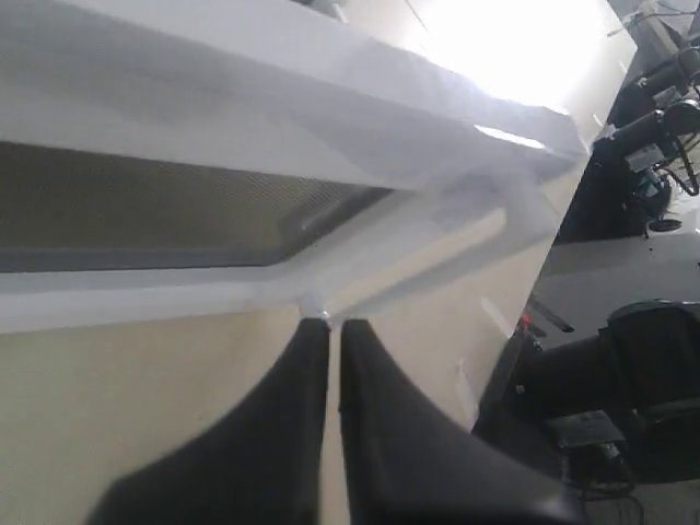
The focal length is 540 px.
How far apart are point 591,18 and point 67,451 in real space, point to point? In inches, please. 62.2 inches
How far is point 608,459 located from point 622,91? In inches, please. 49.8 inches
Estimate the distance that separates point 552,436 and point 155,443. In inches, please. 15.7 inches
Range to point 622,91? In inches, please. 59.5 inches
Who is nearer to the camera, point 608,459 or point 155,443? Point 155,443
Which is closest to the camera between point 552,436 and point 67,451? Point 67,451
